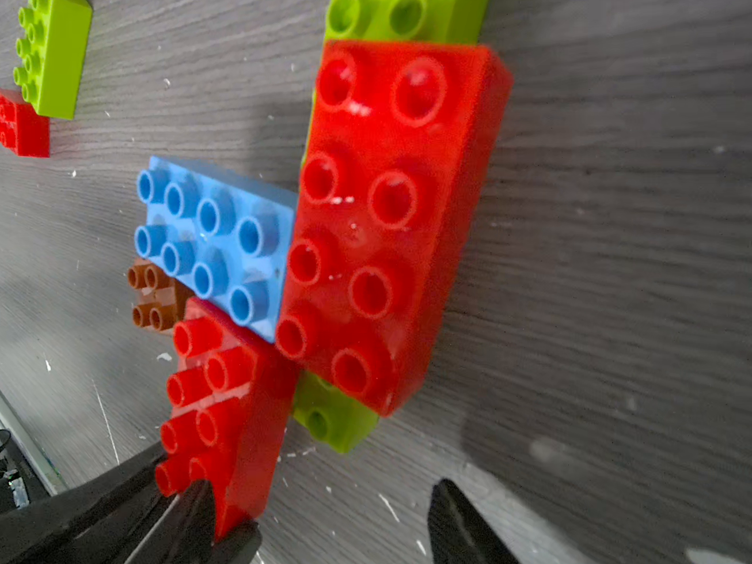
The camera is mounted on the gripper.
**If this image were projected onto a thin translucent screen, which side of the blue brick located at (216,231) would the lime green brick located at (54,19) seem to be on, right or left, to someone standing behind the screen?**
right

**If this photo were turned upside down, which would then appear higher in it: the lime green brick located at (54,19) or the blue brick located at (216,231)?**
the blue brick

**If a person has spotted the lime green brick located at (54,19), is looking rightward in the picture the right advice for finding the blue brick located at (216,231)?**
yes

